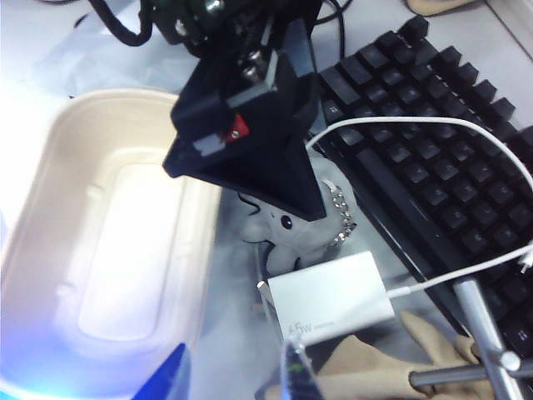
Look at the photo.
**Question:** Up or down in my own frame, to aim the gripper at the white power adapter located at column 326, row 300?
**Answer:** down

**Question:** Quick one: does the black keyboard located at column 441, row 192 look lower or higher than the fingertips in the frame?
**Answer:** higher

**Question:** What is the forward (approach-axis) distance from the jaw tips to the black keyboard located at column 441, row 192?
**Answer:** 6.4 inches

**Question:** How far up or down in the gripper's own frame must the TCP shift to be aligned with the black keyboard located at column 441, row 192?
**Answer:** 2.0 inches down

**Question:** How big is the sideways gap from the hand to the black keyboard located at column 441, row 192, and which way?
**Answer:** 4.8 inches to the right

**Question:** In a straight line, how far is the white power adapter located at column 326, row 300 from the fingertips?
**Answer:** 5.4 inches

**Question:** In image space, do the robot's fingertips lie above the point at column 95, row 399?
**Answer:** yes

